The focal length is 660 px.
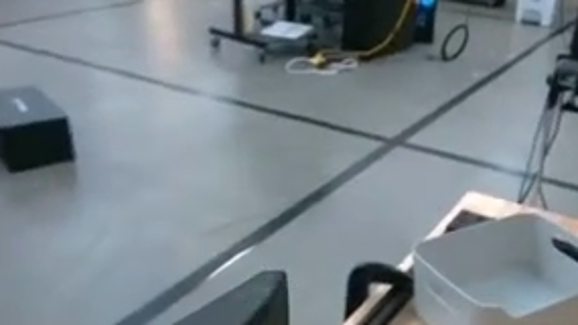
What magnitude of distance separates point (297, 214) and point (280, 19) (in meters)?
2.819

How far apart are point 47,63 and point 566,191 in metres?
3.439

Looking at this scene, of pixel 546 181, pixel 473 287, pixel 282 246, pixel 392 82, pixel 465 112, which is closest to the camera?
pixel 473 287

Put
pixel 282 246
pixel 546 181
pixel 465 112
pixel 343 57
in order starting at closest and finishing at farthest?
pixel 282 246, pixel 546 181, pixel 465 112, pixel 343 57

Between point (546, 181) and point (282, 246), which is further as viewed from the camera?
point (546, 181)

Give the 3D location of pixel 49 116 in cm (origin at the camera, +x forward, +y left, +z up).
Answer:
(321.7, 106.8, 20.4)

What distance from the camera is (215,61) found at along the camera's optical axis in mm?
4761

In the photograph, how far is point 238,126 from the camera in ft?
12.031

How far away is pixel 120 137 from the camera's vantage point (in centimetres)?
351.9

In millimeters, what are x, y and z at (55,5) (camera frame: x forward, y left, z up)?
(5793, 1868, 1282)

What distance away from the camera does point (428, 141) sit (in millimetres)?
3476

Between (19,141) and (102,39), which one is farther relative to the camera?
(102,39)

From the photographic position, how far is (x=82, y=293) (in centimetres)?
229.0

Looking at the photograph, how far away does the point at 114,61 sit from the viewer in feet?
15.358

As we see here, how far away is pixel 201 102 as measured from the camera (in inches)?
157.99

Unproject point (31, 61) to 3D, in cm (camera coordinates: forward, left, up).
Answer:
(463.4, 164.7, 65.0)

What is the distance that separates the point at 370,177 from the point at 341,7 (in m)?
2.255

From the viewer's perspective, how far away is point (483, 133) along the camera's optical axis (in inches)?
140.71

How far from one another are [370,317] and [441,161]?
8.567 ft

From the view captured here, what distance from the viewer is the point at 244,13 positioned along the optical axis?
5.399 metres

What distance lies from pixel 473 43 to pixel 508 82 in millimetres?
1062

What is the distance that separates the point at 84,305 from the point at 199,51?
3059 mm

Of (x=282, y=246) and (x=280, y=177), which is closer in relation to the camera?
(x=282, y=246)
